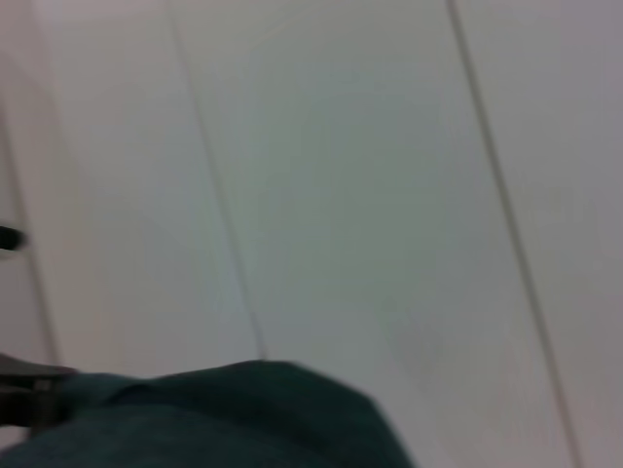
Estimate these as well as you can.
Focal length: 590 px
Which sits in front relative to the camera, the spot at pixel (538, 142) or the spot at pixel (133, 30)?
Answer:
the spot at pixel (538, 142)
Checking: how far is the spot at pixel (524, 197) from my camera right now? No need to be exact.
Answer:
roughly 41 cm
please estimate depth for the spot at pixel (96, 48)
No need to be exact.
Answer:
roughly 80 cm
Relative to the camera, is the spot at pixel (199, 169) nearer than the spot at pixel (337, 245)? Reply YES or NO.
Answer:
NO
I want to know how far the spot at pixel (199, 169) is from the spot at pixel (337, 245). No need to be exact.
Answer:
roughly 22 cm
